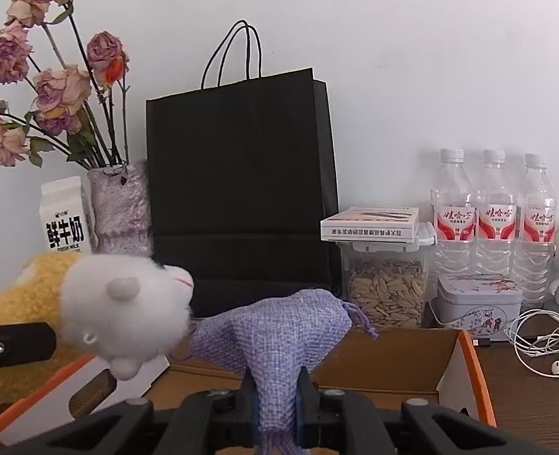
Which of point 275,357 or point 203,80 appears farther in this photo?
point 203,80

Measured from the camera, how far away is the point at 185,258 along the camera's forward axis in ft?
1.737

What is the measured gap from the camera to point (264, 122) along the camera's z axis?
0.462m

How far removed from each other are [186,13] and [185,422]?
66.2 centimetres

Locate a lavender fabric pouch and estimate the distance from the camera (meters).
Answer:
(275, 340), 0.123 meters

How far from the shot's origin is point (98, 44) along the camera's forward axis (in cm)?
42.1

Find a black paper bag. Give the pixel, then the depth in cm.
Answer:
(239,191), 48.7 cm

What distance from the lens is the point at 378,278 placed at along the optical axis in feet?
1.464

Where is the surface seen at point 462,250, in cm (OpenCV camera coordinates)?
(24.8, 2.4, 47.6)

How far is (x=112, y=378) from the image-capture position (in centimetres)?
32.2

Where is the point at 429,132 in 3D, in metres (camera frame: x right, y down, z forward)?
(0.213, -0.142, 0.508)

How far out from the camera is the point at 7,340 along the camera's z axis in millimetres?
117

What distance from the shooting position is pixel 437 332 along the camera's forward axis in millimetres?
303

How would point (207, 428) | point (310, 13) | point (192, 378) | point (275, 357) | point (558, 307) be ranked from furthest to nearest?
1. point (310, 13)
2. point (558, 307)
3. point (192, 378)
4. point (275, 357)
5. point (207, 428)

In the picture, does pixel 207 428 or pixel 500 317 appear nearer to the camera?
pixel 207 428

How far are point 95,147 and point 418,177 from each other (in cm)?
48.2

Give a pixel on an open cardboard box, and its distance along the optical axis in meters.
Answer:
[455, 366], 0.284 meters

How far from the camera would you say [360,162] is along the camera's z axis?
54.7cm

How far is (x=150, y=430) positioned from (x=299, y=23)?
58.3 cm

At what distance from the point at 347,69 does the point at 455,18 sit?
0.616ft
